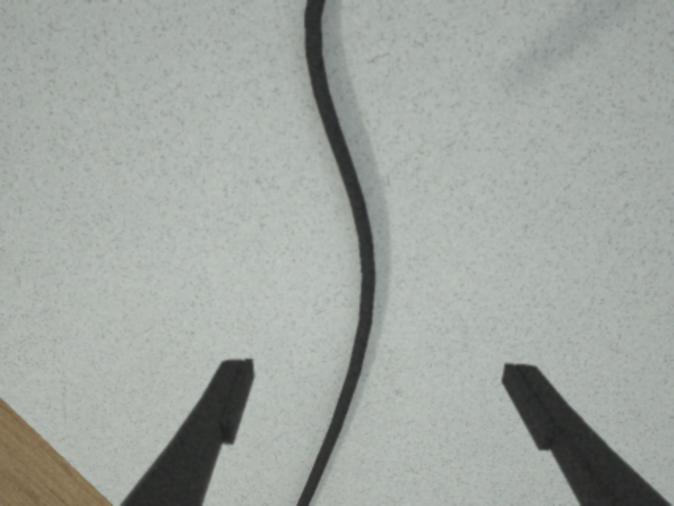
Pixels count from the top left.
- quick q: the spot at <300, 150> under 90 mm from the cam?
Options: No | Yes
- No
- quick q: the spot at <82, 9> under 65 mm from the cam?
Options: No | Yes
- No
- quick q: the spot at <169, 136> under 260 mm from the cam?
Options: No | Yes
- Yes
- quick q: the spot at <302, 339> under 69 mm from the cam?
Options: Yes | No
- No
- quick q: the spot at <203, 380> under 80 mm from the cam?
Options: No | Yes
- No
